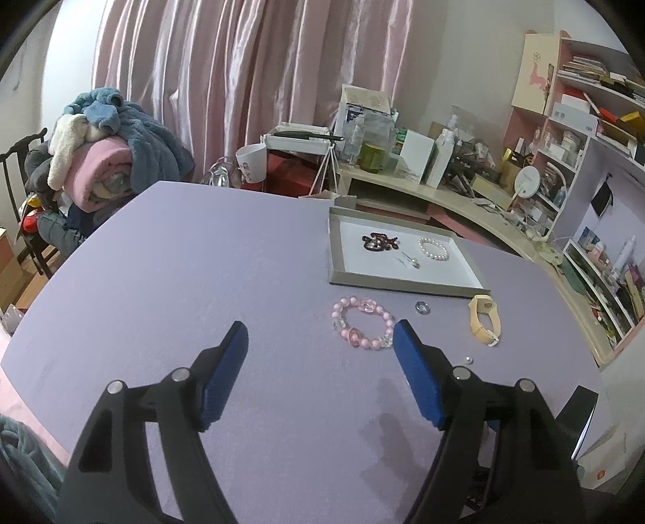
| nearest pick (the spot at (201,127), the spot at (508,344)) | spot at (508,344) |
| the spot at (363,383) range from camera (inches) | 9.7 |
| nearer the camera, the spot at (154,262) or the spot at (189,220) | spot at (154,262) |
